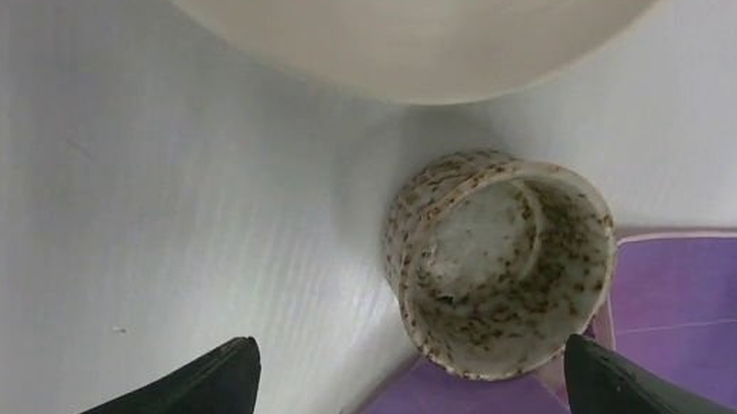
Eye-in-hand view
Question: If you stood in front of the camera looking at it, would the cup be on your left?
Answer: yes

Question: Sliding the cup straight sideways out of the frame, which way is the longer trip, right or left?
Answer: left

